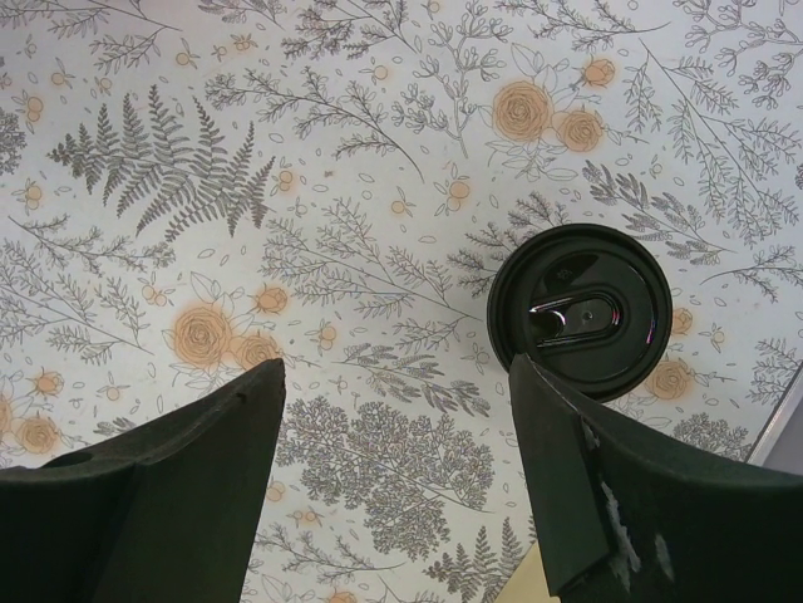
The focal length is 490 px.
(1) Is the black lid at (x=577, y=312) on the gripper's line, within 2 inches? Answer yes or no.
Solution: no
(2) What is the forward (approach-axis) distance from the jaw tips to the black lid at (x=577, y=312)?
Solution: 6.6 centimeters
